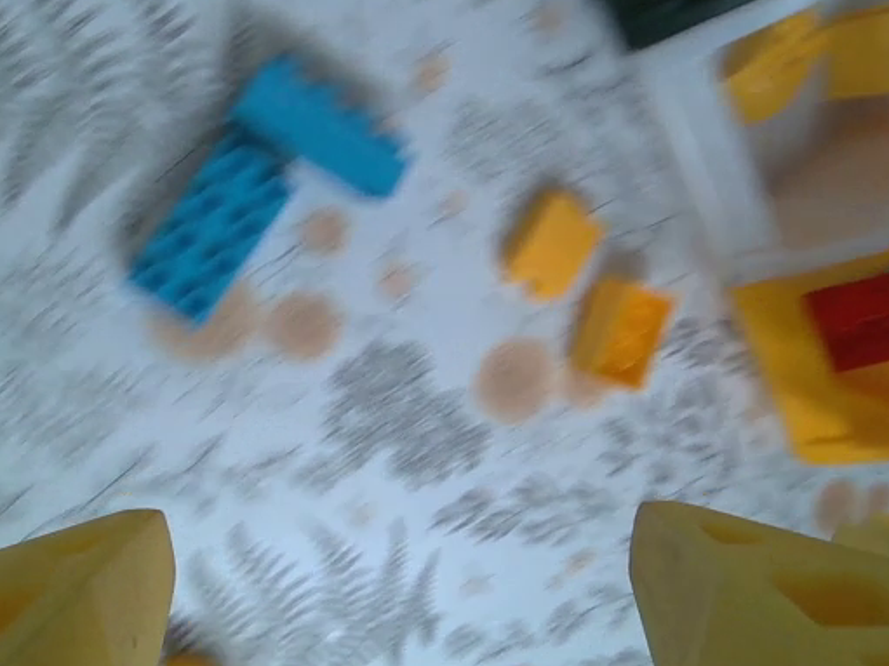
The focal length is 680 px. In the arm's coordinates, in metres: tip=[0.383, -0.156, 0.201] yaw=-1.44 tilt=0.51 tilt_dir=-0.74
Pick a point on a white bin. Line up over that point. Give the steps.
White bin: pixel (695, 146)
Going straight down, the gripper lands at: (210, 320)
Offset right in the picture: about 0.202 m
Offset up in the picture: about 0.065 m
Picture right, in the arm's axes = (cos(yaw), sin(yaw)) = (cos(-1.44), sin(-1.44)) = (0.130, -0.991)
Picture up, in the arm's axes = (-sin(yaw), cos(yaw)) = (0.991, 0.130)
Move = offset right * picture right + offset up * picture up = 0.202 * (0.130, -0.991) + 0.065 * (0.991, 0.130) = (0.091, -0.192) m
New position = tip + move = (0.383, -0.156) + (0.091, -0.192) = (0.474, -0.348) m
Distance to move = sqrt(0.091^2 + (-0.192)^2) = 0.212 m
Already lined up (within 0.02 m)? 0.212 >= 0.02, so no
